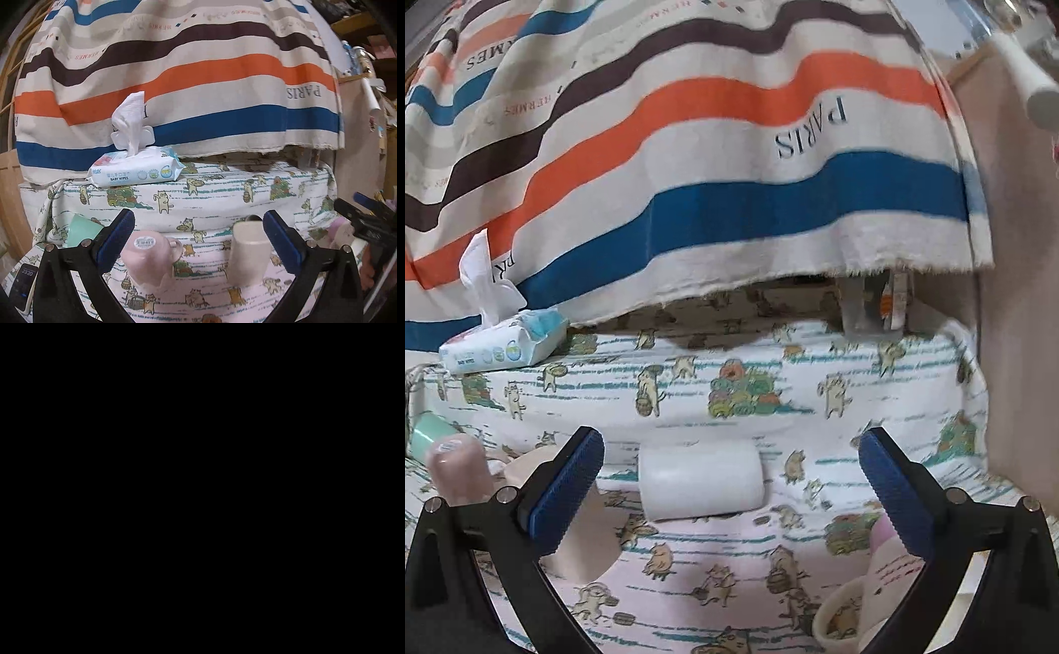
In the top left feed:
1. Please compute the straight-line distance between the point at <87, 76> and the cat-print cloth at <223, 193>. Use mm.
431
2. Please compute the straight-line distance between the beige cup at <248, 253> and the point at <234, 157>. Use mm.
350
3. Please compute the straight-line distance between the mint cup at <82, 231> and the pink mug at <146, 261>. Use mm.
189
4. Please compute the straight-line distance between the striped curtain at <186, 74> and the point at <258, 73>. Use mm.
174
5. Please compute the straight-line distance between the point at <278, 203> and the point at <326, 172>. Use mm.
266
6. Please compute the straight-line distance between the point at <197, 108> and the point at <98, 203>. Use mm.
330
